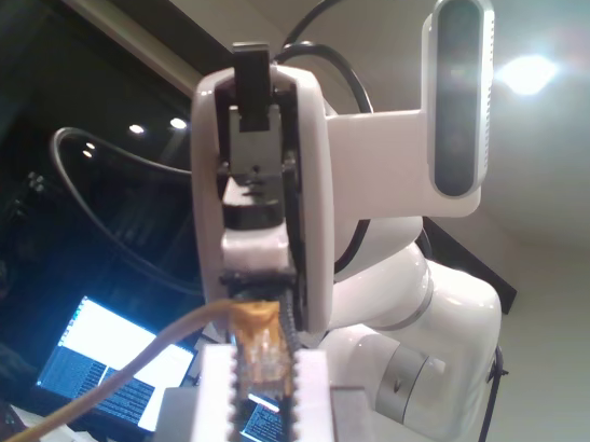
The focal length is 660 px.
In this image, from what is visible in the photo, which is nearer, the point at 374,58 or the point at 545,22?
the point at 545,22

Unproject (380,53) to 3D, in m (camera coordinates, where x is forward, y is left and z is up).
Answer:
(2.598, -0.335, 0.660)

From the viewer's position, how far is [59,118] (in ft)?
9.195

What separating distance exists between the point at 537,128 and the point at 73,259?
2.065m

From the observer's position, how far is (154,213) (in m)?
3.265

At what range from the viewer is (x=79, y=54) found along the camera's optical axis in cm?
273.7

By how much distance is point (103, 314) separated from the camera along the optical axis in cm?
223.2

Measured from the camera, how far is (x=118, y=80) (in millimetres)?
2835

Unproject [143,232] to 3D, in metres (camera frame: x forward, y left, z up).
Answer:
(3.250, 0.749, -0.056)

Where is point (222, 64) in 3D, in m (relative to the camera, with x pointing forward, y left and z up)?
(2.615, 0.288, 0.626)

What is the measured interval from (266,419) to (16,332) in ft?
3.702

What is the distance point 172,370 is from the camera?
93.44 inches

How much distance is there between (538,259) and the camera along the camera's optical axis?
374.3 centimetres

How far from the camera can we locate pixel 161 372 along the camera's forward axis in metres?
2.346

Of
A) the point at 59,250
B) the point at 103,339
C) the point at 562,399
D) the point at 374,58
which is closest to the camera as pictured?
the point at 103,339

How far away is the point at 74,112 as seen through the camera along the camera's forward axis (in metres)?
2.817

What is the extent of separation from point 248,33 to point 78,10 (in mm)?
654

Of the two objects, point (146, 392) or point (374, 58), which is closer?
point (146, 392)

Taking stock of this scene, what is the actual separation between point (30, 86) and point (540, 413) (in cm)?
271.6

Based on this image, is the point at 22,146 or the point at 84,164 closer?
the point at 22,146

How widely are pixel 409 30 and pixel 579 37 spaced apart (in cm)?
57.1

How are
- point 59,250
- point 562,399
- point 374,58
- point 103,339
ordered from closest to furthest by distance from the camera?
1. point 103,339
2. point 374,58
3. point 59,250
4. point 562,399

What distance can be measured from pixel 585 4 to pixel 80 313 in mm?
1909
